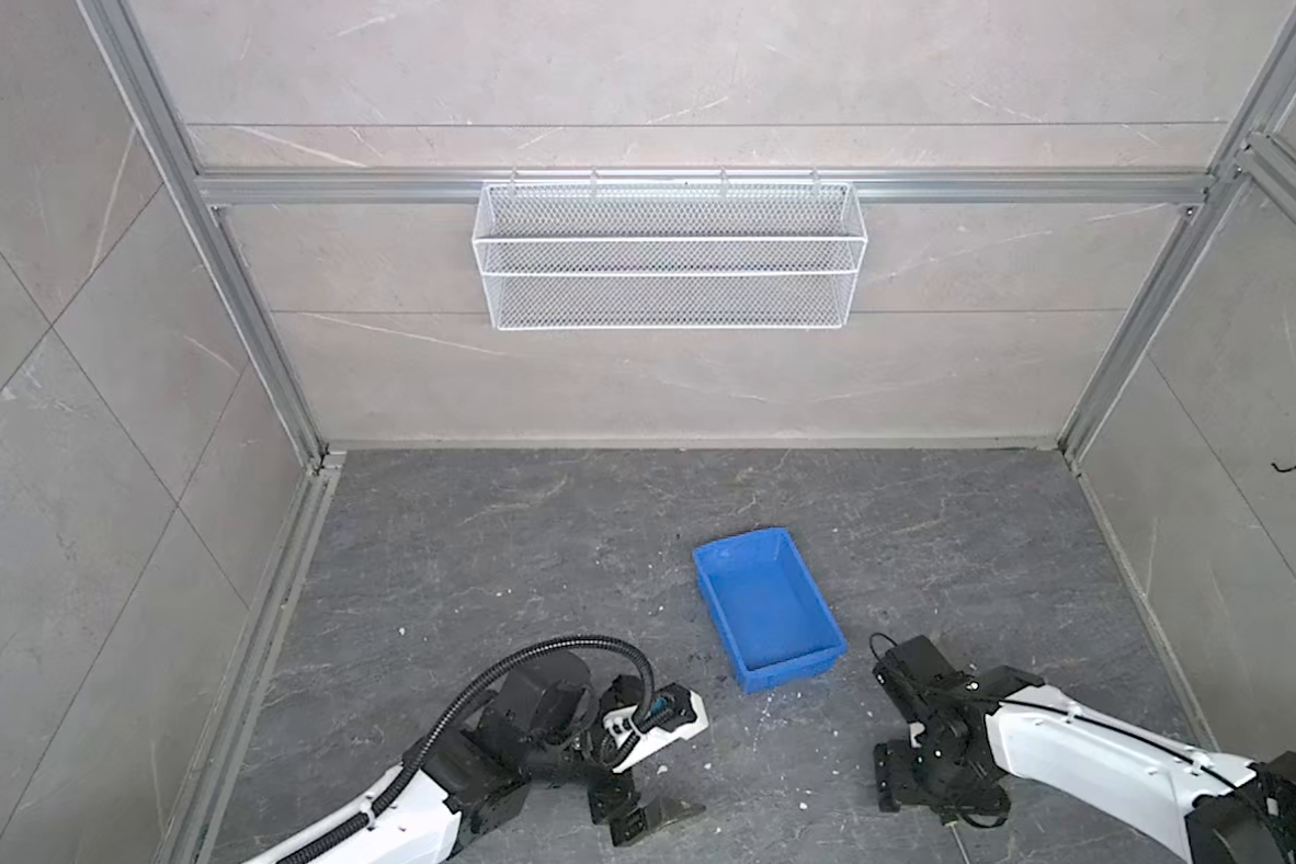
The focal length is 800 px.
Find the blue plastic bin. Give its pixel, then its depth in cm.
(775, 623), 104.1 cm
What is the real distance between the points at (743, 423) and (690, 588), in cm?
31.3
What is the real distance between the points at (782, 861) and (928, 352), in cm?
71.6
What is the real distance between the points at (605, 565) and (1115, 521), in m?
0.768
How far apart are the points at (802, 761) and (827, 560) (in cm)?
29.4
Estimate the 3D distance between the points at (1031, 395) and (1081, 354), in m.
0.089
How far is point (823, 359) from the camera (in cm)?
116.2
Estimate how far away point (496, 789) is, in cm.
59.7
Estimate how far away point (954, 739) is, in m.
0.653
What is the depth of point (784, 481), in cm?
119.3
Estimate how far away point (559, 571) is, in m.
1.085
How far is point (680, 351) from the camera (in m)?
1.136
